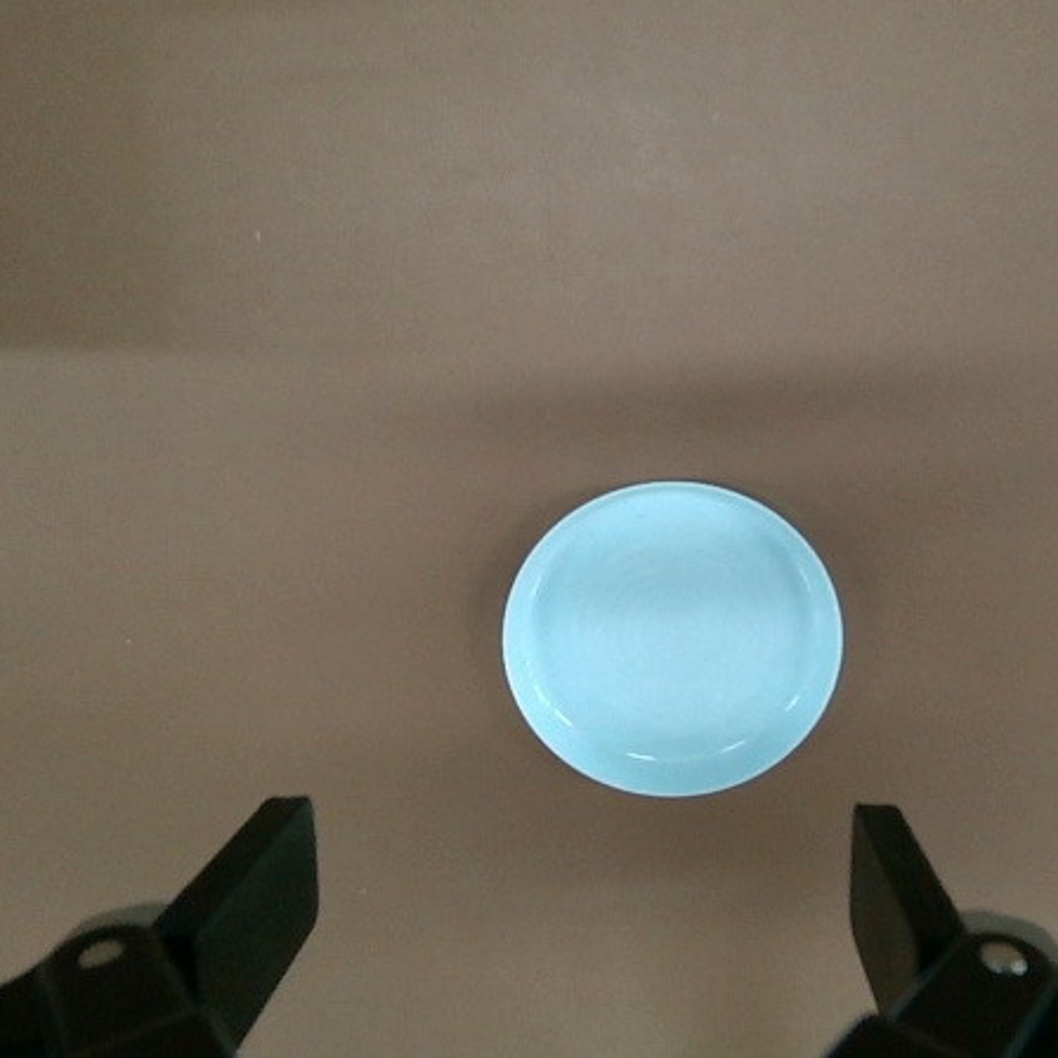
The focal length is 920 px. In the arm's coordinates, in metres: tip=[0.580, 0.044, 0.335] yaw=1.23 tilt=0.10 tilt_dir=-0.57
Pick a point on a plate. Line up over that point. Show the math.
Plate: at (674, 636)
Going straight down, the gripper lands at: (640, 473)
Gap right in the image ≈ 0.017 m
Gap up in the image ≈ -0.094 m
Image right, in the arm's axes = (cos(yaw), sin(yaw)) = (cos(1.23), sin(1.23)) = (0.334, 0.942)
Image up, in the arm's axes = (-sin(yaw), cos(yaw)) = (-0.942, 0.334)
Move = gap right * image right + gap up * image up = 0.017 * (0.334, 0.942) + (-0.094) * (-0.942, 0.334) = (0.094, -0.015) m
Target = tip + move = (0.580, 0.044) + (0.094, -0.015) = (0.674, 0.029) m
Length of the move = sqrt(0.094^2 + (-0.015)^2) = 0.095 m
Already lined up (within 0.02 m)? 0.095 >= 0.02, so no
